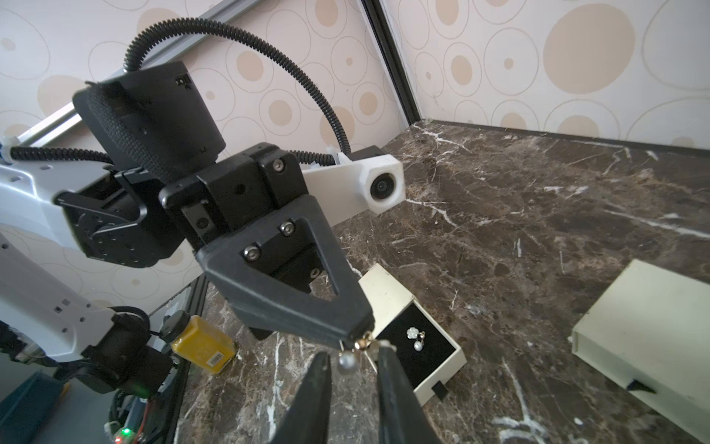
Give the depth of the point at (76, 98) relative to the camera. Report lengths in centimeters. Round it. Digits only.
14
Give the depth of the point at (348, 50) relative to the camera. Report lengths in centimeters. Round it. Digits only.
64
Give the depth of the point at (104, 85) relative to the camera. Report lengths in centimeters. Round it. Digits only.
13
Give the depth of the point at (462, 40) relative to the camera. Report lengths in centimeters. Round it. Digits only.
48
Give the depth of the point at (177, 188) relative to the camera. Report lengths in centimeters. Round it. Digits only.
12
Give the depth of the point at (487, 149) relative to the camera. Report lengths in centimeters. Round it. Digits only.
45
